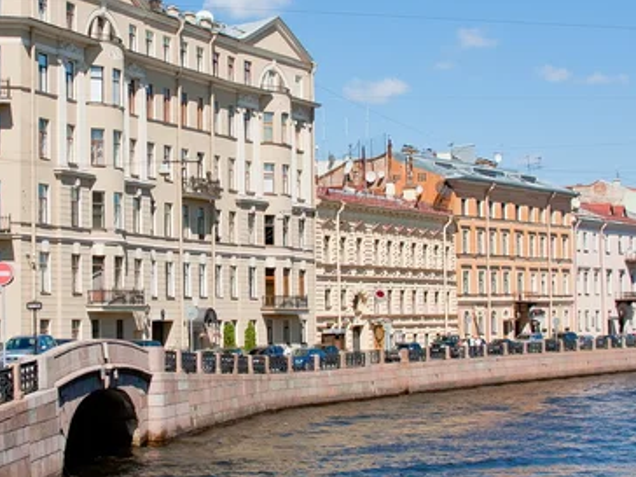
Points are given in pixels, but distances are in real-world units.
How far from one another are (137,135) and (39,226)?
8.25 m

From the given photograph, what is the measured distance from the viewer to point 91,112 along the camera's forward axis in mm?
59274

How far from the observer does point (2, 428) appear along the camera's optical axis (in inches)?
1080

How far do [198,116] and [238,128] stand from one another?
3.65 m

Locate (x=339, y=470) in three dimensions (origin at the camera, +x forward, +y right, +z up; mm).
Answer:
(35470, 546, -5869)

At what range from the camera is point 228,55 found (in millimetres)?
70283

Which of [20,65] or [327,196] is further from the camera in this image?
[327,196]

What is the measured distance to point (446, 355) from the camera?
66.8m

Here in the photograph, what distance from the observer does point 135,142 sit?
205 ft

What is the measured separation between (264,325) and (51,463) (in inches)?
1625

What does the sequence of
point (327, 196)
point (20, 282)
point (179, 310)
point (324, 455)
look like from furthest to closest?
1. point (327, 196)
2. point (179, 310)
3. point (20, 282)
4. point (324, 455)

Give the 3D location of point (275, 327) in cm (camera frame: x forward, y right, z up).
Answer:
(7324, -225, -467)

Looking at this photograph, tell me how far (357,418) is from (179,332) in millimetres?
17090

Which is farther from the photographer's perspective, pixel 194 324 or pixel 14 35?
pixel 194 324

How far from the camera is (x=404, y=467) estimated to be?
119 feet

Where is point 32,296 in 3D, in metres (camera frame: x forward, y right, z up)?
(55.31, -11.40, -2.31)

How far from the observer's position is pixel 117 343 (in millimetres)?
36837

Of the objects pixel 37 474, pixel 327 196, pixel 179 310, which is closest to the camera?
pixel 37 474

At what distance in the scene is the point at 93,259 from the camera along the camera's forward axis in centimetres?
5949

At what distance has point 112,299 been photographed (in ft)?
195

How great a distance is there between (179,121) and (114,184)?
678 cm

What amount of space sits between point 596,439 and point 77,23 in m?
28.7

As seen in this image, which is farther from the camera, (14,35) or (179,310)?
(179,310)
